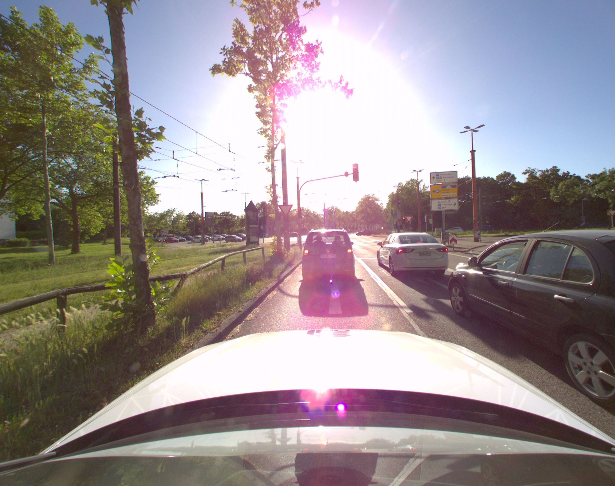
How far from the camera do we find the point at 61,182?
2459 cm

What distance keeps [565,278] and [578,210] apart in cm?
7465

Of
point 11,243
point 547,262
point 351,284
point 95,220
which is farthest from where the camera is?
point 11,243

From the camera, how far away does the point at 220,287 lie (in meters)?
6.31

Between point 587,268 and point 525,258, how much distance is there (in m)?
0.78

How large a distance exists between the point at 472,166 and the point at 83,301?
33.0 metres

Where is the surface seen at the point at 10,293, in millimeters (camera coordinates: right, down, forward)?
(-7535, 1262, 7278)

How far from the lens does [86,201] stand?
3325 centimetres

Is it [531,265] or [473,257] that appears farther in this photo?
[473,257]

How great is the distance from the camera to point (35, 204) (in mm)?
31025

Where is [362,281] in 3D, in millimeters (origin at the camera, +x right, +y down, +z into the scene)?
(1671, 1154, 7845)

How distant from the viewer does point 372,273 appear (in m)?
9.27

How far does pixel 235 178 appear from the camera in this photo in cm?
2236

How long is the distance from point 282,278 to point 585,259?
6865mm

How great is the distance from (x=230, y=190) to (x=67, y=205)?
20.6m

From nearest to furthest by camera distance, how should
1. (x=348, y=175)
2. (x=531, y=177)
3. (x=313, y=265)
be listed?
(x=313, y=265) < (x=348, y=175) < (x=531, y=177)

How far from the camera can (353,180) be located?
16.7 meters

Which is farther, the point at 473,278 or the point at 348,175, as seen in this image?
the point at 348,175

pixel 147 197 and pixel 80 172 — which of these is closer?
pixel 80 172

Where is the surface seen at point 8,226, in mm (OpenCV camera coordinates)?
(-44924, -2611, 42498)

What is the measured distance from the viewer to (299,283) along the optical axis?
791 cm

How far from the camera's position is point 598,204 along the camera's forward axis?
5121 centimetres

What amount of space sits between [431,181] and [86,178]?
3089 cm
